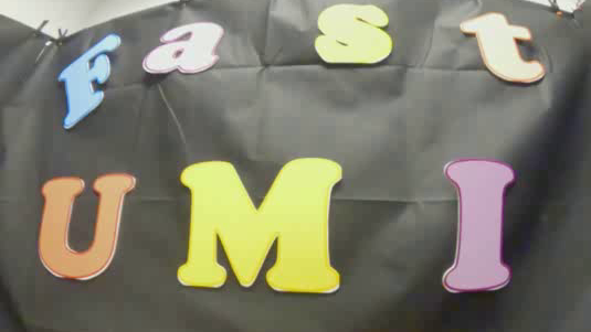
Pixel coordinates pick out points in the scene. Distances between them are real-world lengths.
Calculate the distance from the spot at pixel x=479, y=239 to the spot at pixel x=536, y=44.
approx 73.9 centimetres
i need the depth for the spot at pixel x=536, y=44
84.7 centimetres, roughly.
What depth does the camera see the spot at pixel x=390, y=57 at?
About 90.3 centimetres.
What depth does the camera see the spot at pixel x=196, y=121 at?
About 87.7 centimetres from the camera.
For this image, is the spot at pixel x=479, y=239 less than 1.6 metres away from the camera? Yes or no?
Yes.
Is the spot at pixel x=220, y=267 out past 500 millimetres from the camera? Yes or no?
Yes.
